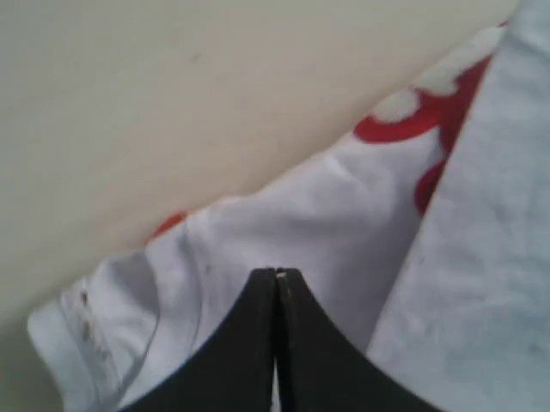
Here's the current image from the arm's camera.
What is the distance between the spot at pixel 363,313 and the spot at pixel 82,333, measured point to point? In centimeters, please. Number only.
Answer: 11.9
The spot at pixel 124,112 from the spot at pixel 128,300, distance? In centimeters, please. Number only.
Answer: 8.7
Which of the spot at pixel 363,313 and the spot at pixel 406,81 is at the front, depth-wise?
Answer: spot at pixel 363,313
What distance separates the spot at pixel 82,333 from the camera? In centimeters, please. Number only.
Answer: 18.3
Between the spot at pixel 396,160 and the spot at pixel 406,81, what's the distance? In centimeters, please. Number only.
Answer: 4.7
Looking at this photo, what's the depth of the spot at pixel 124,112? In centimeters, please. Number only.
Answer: 20.3
